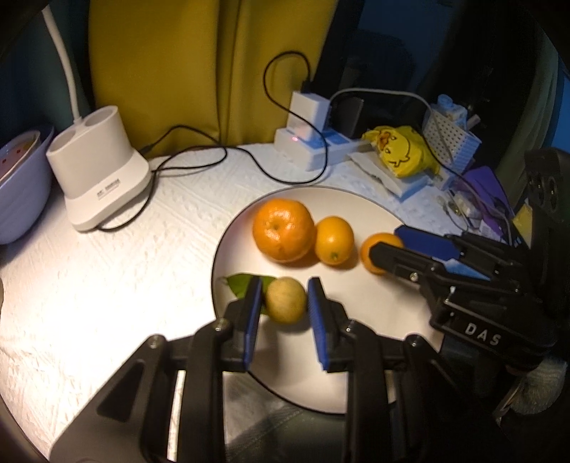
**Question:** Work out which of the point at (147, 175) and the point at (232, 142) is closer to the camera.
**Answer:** the point at (147, 175)

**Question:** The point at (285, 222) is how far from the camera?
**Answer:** roughly 140 millimetres

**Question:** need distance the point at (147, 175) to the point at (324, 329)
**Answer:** roughly 202 millimetres

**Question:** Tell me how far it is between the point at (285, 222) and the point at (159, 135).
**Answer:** roughly 204 millimetres

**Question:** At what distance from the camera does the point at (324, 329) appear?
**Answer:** roughly 71 millimetres

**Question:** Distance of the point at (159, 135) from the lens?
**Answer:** roughly 217 millimetres

